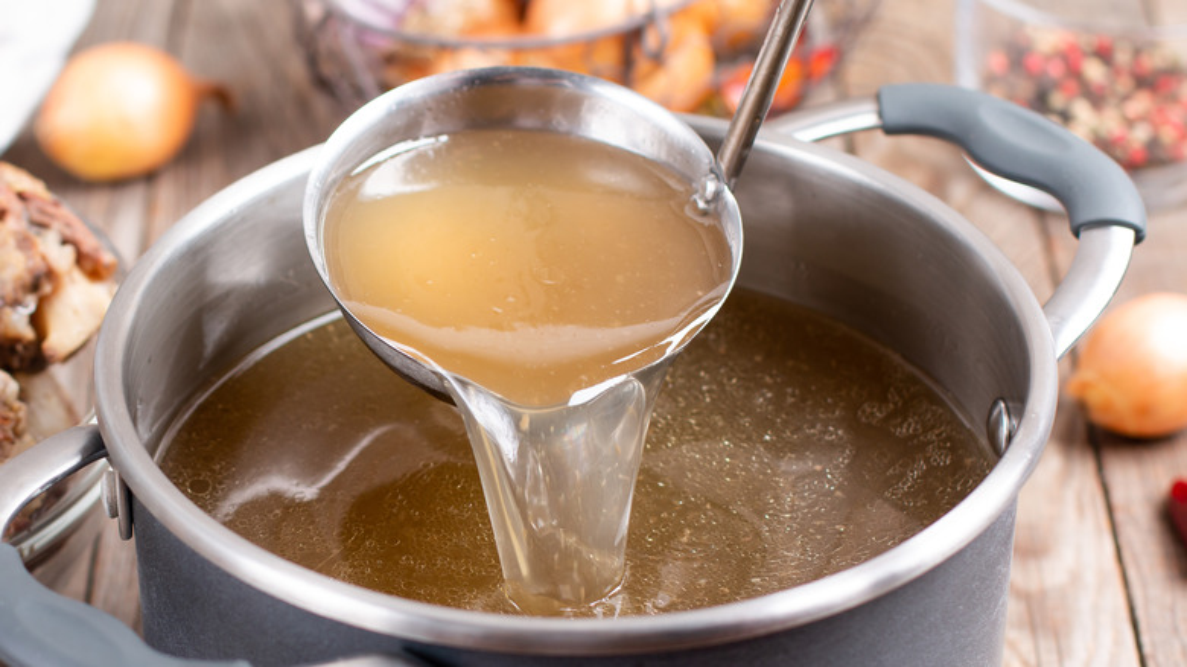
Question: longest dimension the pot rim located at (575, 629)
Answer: It's about 18.9 cm long.

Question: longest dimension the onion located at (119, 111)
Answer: It's about 6.7 cm long.

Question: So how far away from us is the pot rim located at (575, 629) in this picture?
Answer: Looks like 40.3 cm.

